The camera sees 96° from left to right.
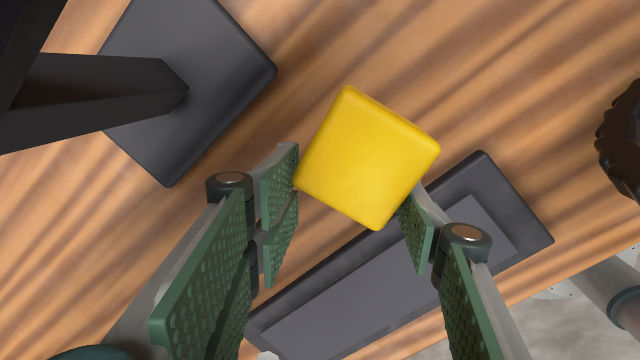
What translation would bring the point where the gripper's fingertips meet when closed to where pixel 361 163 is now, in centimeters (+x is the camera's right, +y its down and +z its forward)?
(0.6, -2.2, -2.6)

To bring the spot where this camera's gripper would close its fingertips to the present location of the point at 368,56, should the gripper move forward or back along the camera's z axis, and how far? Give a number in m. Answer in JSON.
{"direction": "forward", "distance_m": 0.138}

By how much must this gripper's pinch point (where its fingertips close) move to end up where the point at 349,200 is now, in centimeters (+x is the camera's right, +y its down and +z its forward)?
(0.0, -0.3, -1.7)

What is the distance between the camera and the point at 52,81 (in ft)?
0.618

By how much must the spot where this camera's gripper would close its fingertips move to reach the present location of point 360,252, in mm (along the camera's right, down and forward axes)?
(37, 81, 203)

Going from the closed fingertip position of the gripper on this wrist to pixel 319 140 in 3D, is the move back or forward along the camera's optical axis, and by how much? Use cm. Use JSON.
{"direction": "back", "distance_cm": 2.7}

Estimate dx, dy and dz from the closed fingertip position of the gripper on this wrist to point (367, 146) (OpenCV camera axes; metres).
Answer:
(0.008, -0.031, -0.029)

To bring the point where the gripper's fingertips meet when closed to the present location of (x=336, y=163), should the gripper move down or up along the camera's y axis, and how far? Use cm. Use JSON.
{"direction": "up", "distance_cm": 2.3}

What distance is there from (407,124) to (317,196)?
6.0 cm

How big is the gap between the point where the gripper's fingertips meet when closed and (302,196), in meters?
0.211

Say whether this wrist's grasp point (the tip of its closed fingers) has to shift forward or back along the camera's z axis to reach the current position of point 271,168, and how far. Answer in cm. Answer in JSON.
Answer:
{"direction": "back", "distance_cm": 3.6}

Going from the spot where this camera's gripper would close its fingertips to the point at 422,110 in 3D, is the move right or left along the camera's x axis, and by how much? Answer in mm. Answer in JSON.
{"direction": "right", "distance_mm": 100}

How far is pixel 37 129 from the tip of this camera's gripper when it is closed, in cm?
20.2

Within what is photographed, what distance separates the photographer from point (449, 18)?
292 millimetres

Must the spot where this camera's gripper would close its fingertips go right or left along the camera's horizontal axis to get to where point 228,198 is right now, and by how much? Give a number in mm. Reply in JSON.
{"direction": "left", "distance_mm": 49}

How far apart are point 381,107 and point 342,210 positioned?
0.059 m

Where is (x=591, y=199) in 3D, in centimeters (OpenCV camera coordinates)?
(32.2, 2.3, 34.2)

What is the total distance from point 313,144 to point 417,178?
0.057 m

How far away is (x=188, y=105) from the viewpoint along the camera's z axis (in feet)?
1.099

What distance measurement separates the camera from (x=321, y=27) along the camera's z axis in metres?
0.307
